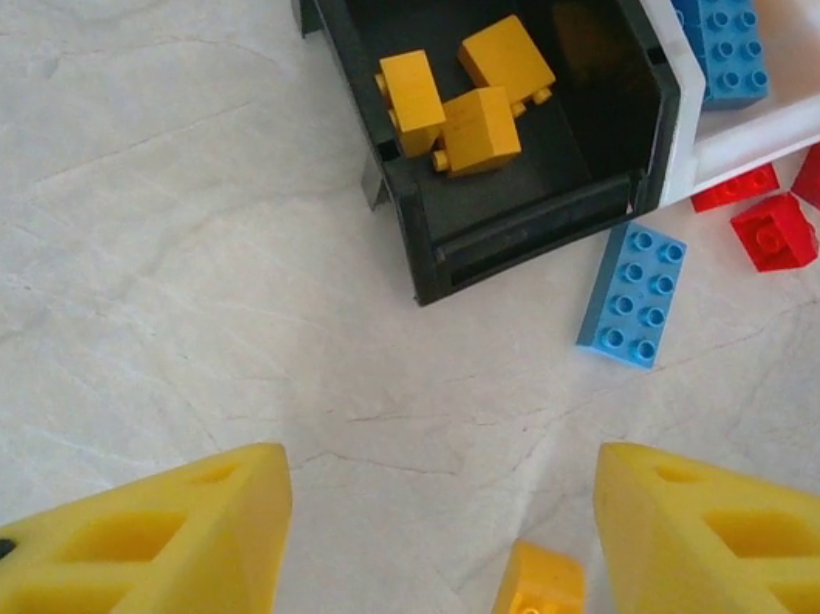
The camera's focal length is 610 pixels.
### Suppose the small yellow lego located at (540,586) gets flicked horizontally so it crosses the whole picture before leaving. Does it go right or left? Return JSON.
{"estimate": "left"}

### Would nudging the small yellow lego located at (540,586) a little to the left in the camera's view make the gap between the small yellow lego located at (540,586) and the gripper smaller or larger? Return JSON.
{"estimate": "smaller"}

